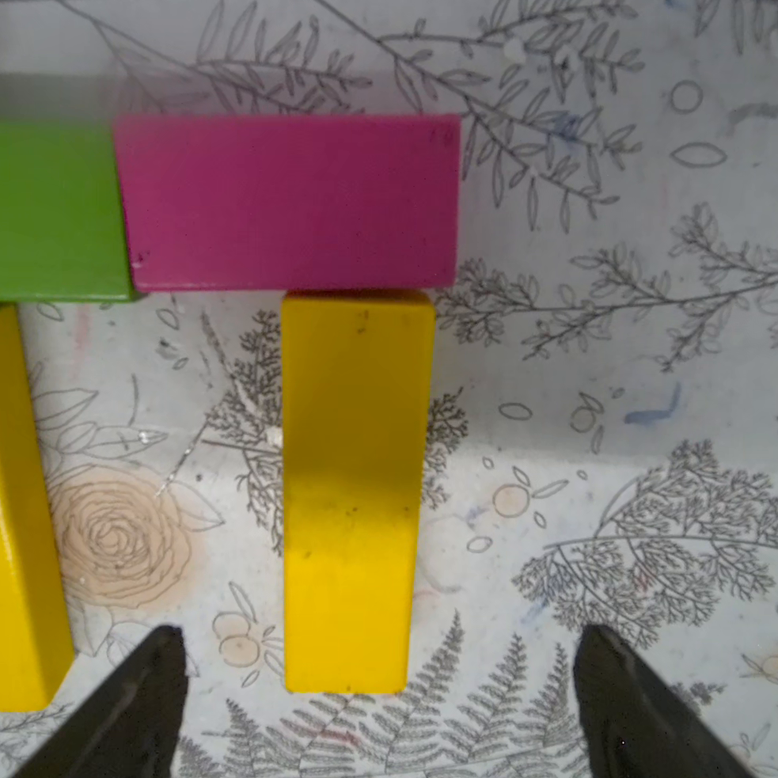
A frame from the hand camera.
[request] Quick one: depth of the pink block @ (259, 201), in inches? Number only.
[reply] 3.8
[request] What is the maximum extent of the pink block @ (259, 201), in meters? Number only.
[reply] 0.059
